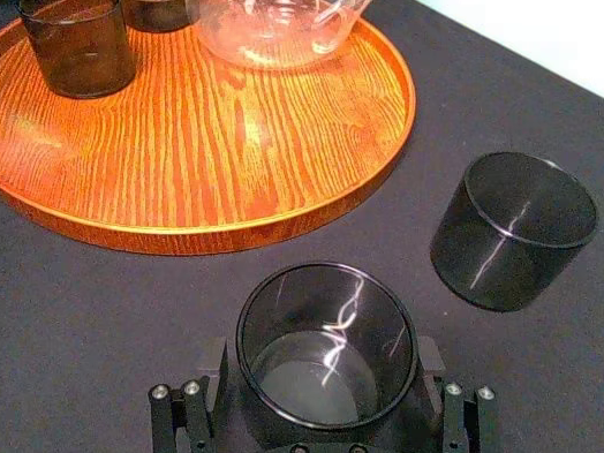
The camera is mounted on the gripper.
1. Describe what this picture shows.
A gripper is around a dark, see-through cup, with another dark cup to the right and a round wood-grain tray behind holding more dark cups and a clear glass vessel.
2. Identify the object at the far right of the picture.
It is a dark, see-through cup.
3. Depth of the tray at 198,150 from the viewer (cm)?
30.0
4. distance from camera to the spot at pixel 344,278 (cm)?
18.6
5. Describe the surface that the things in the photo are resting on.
A plain, dark surface.
